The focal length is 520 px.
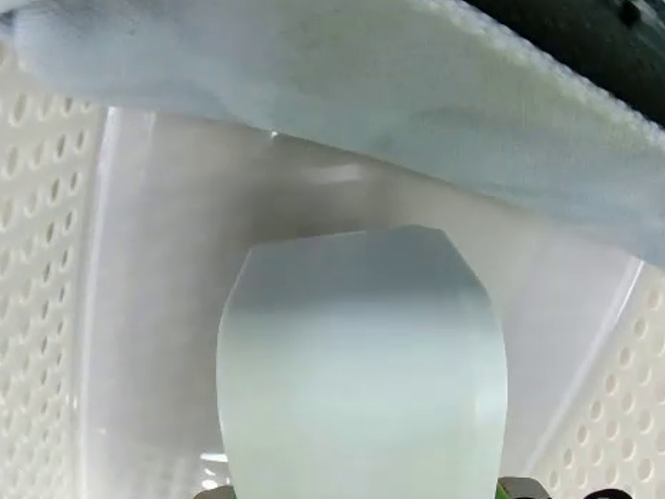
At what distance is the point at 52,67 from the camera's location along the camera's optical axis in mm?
94

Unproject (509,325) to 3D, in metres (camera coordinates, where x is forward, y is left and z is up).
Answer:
(0.176, -0.063, -0.026)

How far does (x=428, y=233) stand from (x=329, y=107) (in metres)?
0.035

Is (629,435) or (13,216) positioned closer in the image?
(13,216)

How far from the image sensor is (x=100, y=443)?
0.181 m

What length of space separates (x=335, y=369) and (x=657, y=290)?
14.0 centimetres

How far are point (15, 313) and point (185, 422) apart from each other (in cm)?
8.5

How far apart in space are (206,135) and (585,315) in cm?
14.6

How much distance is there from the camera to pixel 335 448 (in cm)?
7.7

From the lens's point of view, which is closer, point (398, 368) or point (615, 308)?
point (398, 368)

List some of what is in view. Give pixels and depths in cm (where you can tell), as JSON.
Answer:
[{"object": "box", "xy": [356, 373], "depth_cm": 7.5}, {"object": "grey pouch", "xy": [435, 87]}]

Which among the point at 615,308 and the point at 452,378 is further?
the point at 615,308

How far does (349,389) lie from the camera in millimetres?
75

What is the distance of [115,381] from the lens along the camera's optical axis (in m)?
0.173

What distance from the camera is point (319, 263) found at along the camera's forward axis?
0.098 metres

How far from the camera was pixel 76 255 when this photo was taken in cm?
15.0

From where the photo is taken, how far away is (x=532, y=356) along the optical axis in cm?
18.1

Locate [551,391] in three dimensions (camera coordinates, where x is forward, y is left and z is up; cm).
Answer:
(18.7, -8.7, -5.4)
